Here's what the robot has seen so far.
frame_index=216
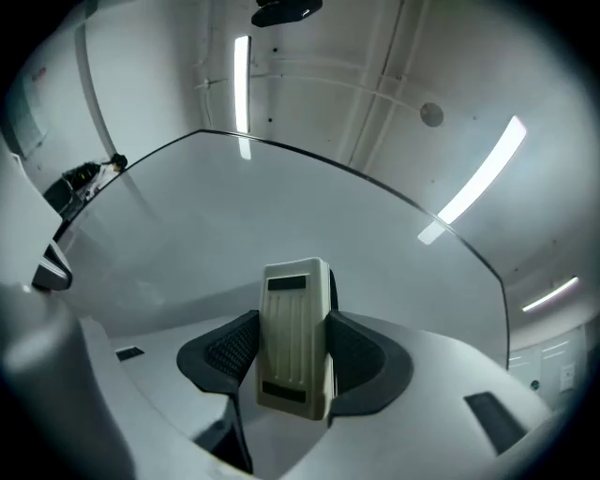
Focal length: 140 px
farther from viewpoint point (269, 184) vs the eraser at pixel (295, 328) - point (269, 184)
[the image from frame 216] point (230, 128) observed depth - 1.803 m
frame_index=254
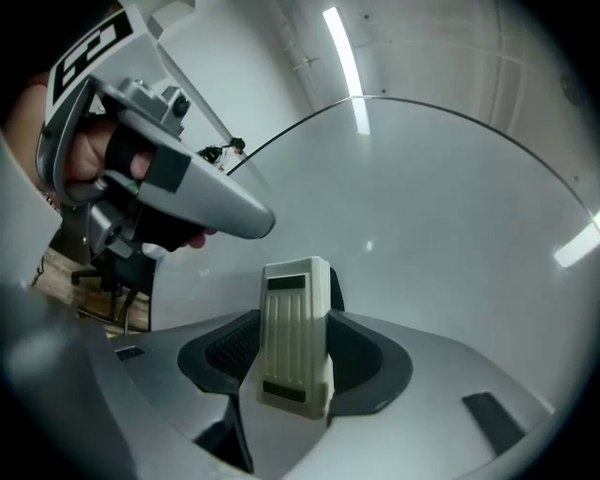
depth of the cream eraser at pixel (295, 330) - 0.086 m
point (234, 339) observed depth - 0.069 m
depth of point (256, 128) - 1.985 m
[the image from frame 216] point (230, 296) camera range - 0.123 m
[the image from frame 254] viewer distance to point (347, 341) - 0.071 m
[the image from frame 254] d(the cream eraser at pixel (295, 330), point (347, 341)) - 0.035 m
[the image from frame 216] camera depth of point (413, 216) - 0.237 m
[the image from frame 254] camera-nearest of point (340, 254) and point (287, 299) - point (287, 299)
